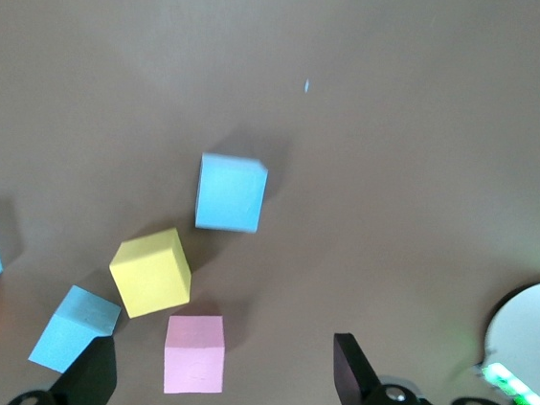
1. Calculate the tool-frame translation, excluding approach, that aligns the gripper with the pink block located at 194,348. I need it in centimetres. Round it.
left 4, then down 11
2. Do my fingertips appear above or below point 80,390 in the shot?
above
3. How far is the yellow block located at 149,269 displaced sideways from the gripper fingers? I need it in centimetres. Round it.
left 8
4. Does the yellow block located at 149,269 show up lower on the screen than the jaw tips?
no
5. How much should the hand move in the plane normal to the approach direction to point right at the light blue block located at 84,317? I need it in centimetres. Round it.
left 16, then down 8
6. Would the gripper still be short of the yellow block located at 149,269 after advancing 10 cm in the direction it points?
yes
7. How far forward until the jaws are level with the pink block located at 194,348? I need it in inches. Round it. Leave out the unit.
8
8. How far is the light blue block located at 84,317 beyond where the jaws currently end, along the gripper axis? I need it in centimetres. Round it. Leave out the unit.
21
